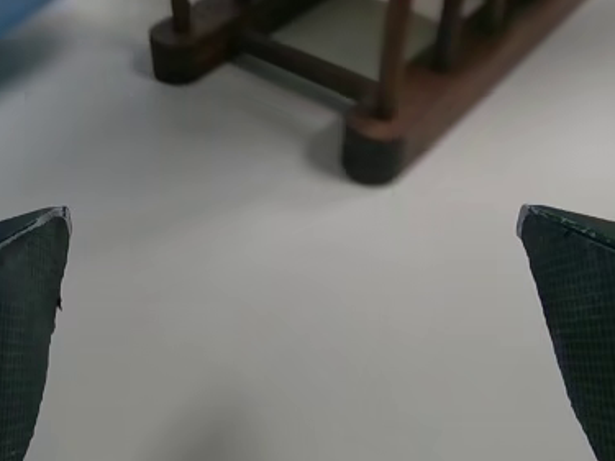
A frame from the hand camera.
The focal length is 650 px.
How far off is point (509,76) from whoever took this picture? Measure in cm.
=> ~26.2 cm
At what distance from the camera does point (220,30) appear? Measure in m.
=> ~0.260 m
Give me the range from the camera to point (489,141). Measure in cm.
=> ~23.1 cm
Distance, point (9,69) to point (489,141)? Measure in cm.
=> ~19.4 cm
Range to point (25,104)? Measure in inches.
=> ~9.4 in
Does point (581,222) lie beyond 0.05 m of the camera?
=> Yes
